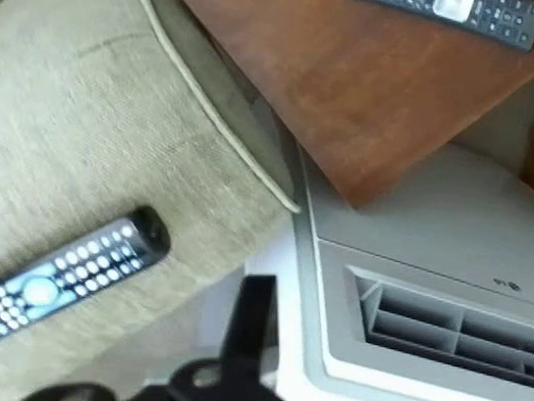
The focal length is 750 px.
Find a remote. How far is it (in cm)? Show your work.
Position in the image: (107, 255)
Opposite edges: (32, 262), (57, 312)
Size in the image = sqrt((57 - 32)^2 + (312 - 262)^2) = 56 px
Real size ≈ 4.4 cm
Distance = focal length * real size / size in the image = 750 * 4.4 / 56 = 58.9 cm
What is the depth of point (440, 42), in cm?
74.2
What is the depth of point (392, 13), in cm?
72.1
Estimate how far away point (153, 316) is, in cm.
68.1
